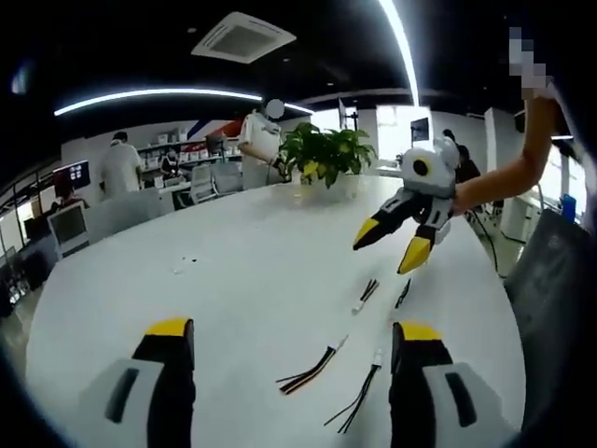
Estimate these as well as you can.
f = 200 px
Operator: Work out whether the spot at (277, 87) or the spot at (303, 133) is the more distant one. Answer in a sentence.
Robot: My answer is the spot at (277, 87).
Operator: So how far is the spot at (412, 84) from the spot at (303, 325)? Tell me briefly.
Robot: Best guess: 4.501 m.
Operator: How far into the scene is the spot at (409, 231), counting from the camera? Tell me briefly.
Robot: Maybe 0.456 m.
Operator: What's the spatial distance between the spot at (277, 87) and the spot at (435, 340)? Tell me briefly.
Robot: Just about 5.400 m.
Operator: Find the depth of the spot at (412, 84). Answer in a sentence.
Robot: It's roughly 2.591 m from the lens.
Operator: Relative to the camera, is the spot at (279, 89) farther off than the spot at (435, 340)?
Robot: yes
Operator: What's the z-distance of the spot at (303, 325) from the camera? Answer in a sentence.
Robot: The depth is 0.218 m.
